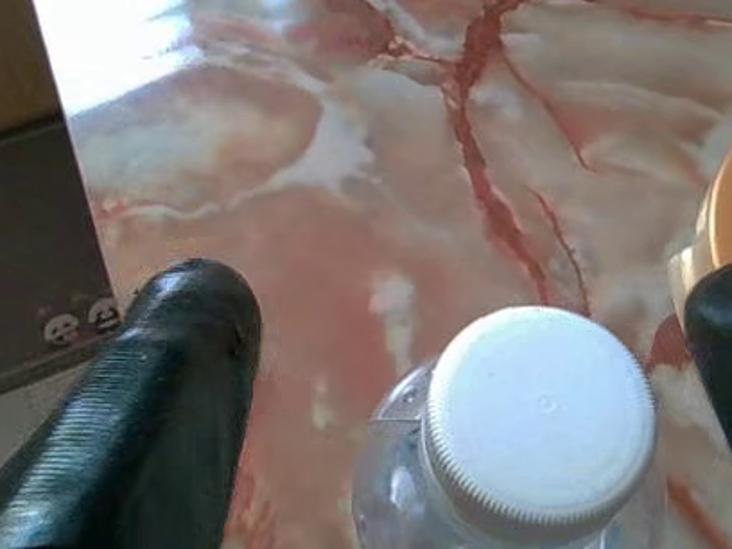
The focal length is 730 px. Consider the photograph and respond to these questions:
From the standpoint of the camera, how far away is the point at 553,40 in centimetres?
30.0

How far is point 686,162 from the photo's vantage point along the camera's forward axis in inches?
10.46

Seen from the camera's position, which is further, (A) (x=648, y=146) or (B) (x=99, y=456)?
(A) (x=648, y=146)

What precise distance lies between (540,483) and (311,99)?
0.766ft

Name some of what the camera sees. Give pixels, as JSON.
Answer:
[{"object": "water bottle", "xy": [514, 508]}]

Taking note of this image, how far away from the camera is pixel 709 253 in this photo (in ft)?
0.600

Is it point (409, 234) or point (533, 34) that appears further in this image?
point (533, 34)

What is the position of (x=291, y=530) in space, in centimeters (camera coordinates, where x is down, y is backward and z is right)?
(7.3, -21.0, -2.1)

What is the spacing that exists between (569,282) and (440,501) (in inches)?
6.51

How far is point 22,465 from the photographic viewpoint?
2.52 inches

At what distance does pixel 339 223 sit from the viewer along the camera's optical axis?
0.261 meters

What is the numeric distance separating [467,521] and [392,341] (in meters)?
0.149

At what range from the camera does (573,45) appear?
0.980 ft

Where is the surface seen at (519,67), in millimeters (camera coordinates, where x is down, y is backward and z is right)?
(-85, -294, 63)

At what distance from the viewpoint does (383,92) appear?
0.291 meters

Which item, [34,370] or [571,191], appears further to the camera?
[34,370]

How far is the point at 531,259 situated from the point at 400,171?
0.196 feet

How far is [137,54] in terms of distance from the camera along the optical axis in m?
0.309
